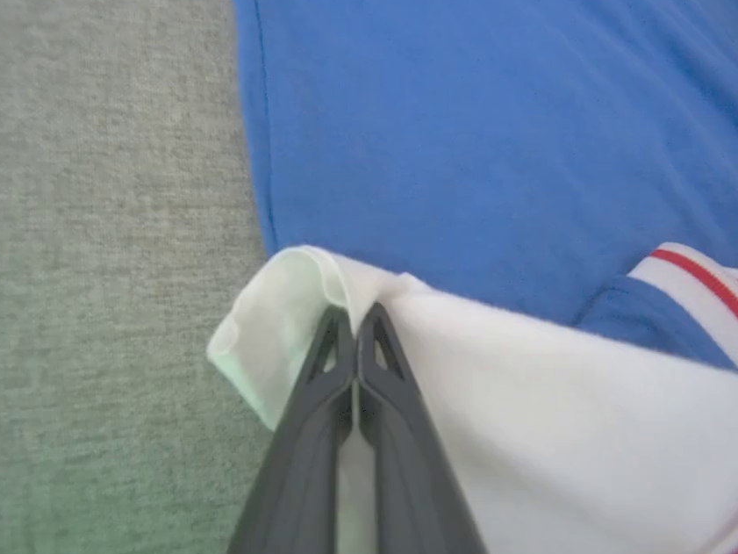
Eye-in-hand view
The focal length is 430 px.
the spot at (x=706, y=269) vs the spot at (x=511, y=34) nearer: spot at (x=706, y=269)
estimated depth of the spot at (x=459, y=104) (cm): 13.1
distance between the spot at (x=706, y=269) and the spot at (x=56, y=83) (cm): 17.1
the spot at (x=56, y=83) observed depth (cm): 9.3
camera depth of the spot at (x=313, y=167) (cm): 11.0
